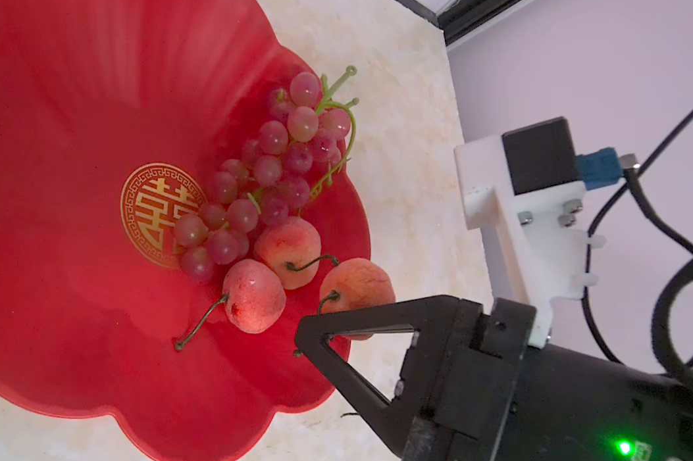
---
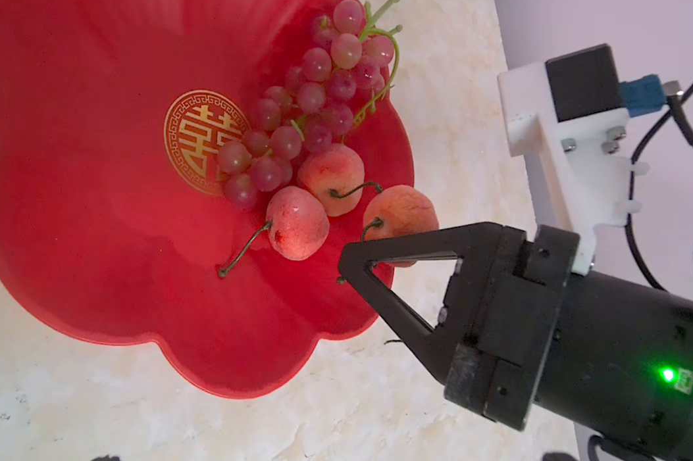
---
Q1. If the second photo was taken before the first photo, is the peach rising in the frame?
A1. no

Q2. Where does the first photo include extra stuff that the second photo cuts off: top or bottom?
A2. top

